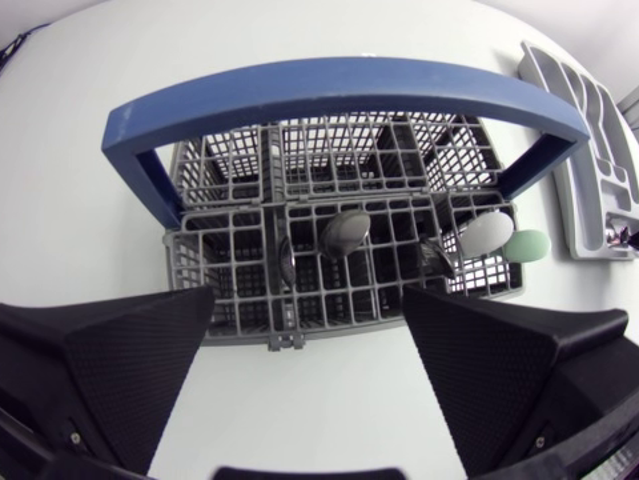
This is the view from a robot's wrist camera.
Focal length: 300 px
camera range to pixel x=404, y=427 ... 25.1 cm
the white spoon located at x=485, y=234 observed depth ... 14.8 cm
how much farther the pale green utensil located at x=529, y=247 is than the blue handle located at x=348, y=91 ... 8.3 cm
more distant of pixel x=358, y=392 / pixel x=214, y=338 ... pixel x=358, y=392
distance to pixel x=69, y=239 minus distance to pixel x=547, y=150 ... 13.5 cm
